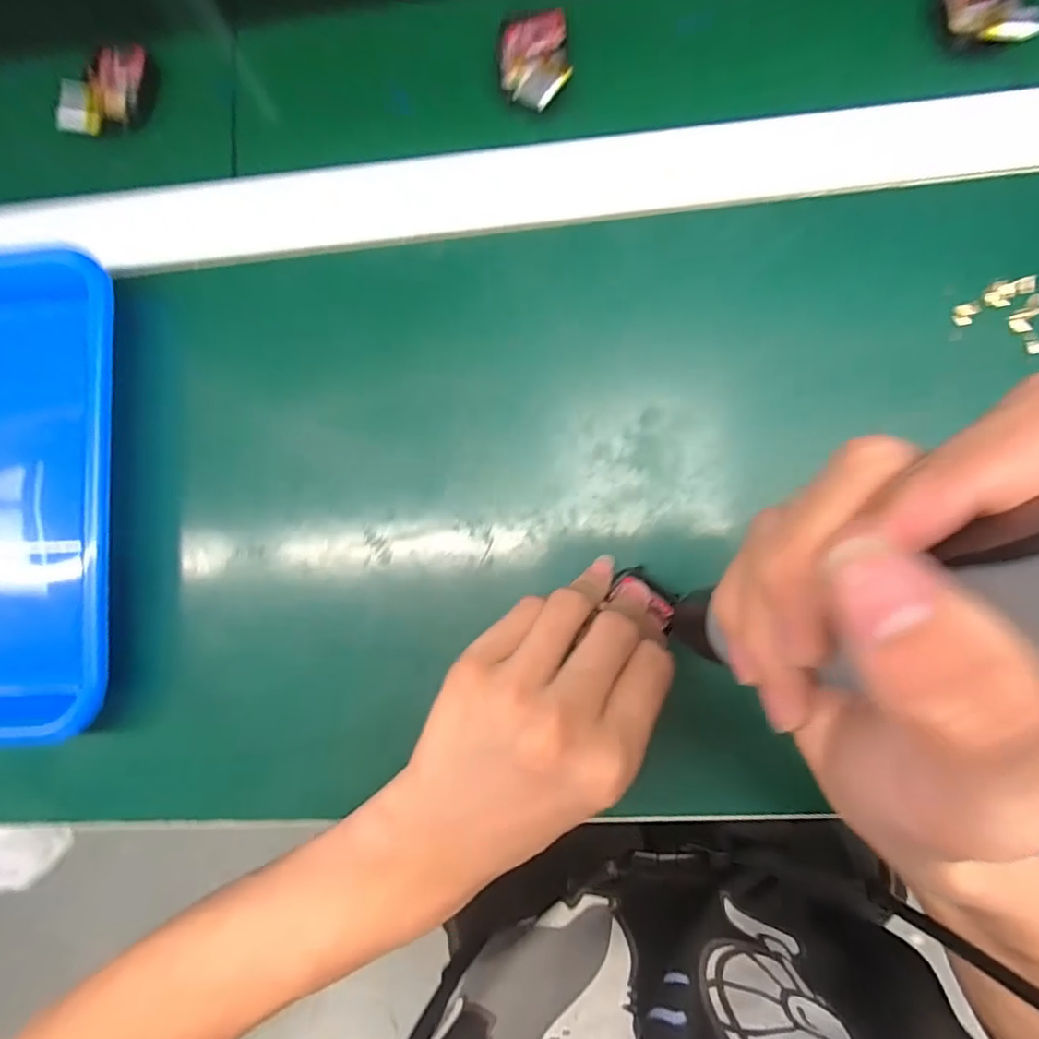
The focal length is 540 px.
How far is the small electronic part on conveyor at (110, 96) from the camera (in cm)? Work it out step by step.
Edges: (59, 90), (153, 90)
True span ≈ 5.3 cm
Span in pixels = 153 - 59 = 94 px
Distance from the camera = focal length · true span / span in pixels = 540 · 5.3 / 94 = 30.4 cm
